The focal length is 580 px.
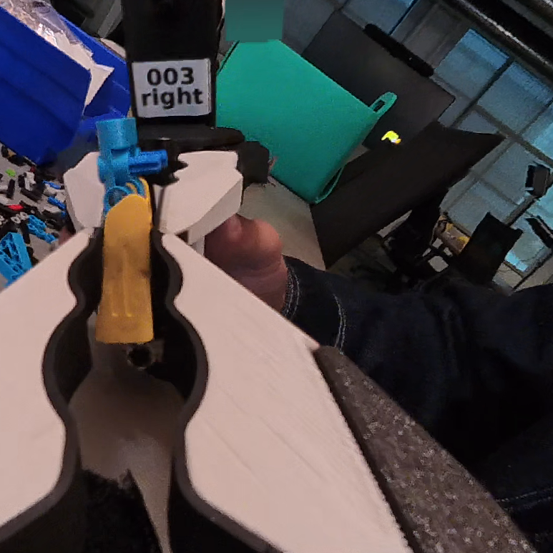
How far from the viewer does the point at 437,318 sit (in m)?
0.480

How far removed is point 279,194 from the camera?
1344mm

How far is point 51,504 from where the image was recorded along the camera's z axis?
6.4cm

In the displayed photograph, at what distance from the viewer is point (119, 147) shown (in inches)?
5.54

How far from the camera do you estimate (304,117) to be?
1.454 metres

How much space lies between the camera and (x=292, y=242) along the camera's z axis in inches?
39.41

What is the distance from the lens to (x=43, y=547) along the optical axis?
0.064 metres
